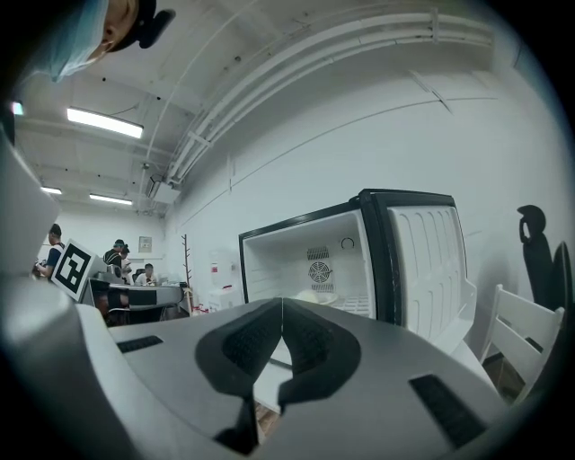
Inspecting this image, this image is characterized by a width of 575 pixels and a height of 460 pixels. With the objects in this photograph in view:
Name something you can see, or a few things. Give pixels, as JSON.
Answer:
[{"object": "pale plate", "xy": [322, 296]}]

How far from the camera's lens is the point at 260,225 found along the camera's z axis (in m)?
1.307

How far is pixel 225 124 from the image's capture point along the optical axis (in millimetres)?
1336

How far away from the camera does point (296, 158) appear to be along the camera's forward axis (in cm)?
117.5

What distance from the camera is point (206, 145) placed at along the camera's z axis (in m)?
1.539

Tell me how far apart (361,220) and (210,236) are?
6.564 feet

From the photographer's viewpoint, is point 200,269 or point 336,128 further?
point 200,269

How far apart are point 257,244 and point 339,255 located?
300 millimetres

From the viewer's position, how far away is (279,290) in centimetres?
54.8

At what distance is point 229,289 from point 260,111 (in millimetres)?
2416

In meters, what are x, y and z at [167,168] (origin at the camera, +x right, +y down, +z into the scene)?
(-2.451, -1.312, 2.177)

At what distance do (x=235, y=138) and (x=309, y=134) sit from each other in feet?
4.341

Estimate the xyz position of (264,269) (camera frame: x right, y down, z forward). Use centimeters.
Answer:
(-7.6, 14.6, 50.4)

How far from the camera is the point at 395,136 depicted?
2.312 ft

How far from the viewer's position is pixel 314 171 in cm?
105.5

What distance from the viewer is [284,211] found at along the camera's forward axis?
1.173 metres

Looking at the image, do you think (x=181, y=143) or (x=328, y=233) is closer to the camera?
(x=328, y=233)

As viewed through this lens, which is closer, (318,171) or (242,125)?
(318,171)
